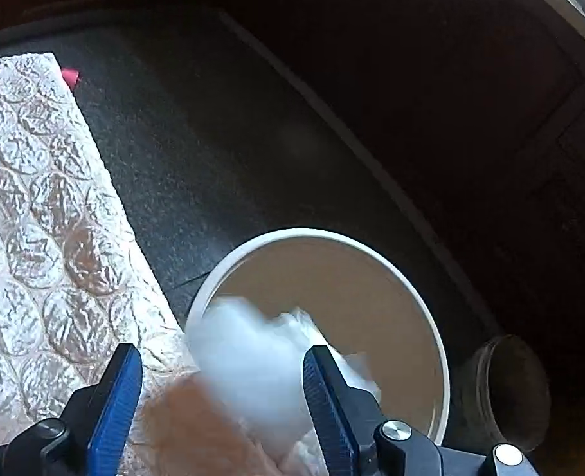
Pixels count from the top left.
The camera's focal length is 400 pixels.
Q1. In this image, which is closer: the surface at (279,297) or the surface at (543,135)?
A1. The surface at (279,297).

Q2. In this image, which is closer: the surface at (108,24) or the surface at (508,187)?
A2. The surface at (508,187).

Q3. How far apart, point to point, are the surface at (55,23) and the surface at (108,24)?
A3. 204 mm.

